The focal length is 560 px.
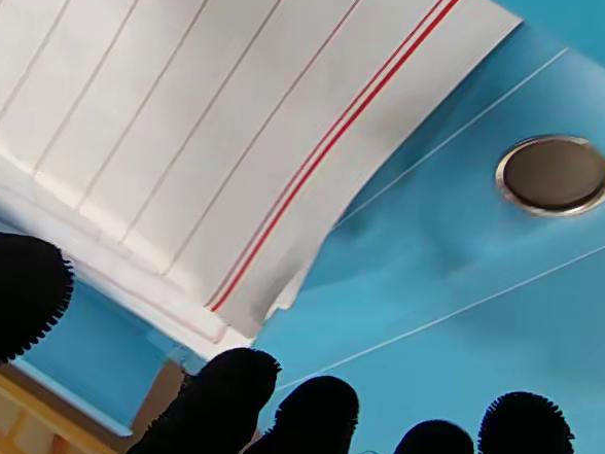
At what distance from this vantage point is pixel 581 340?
213 millimetres

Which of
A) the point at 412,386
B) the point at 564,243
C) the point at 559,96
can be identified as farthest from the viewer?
the point at 412,386

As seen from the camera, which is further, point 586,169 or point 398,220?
point 398,220

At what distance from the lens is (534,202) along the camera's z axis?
7.06 inches

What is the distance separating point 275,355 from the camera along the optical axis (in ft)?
0.954

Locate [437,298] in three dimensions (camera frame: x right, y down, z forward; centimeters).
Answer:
(4.8, 2.6, 22.1)

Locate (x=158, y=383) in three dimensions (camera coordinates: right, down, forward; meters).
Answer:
(-0.086, 0.093, 0.329)

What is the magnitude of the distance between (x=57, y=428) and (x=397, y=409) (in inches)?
13.32

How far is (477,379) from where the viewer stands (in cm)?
24.8

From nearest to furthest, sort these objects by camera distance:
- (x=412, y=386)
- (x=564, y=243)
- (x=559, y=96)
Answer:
(x=559, y=96) < (x=564, y=243) < (x=412, y=386)

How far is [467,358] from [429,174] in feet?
0.308

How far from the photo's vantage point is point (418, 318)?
0.233m

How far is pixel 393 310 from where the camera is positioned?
0.773 feet

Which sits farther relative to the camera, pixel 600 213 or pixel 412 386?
pixel 412 386

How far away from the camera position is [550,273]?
197 millimetres

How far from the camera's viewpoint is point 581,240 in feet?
0.603

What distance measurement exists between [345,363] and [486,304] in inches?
3.26

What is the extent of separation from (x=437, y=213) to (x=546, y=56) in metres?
0.061

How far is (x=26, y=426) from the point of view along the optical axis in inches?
18.31

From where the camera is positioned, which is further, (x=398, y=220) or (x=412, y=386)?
(x=412, y=386)

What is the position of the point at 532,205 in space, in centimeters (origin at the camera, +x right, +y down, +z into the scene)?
(6.6, -0.7, 18.0)

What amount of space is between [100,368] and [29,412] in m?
0.249
